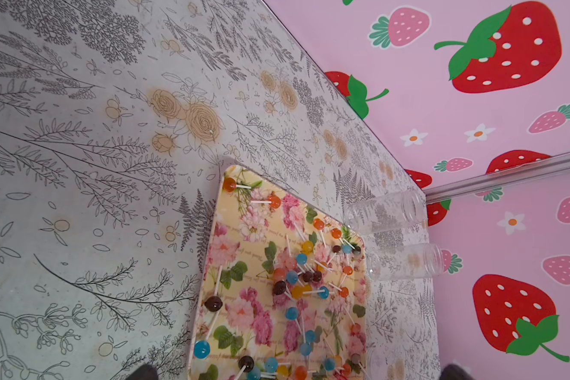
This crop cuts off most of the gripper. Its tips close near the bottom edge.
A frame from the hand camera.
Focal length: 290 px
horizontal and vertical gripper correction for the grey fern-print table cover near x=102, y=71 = left: 17.0 centimeters and up: 7.7 centimeters
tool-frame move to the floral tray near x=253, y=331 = left: 5.1 centimeters, down: 15.7 centimeters and forward: 15.7 centimeters
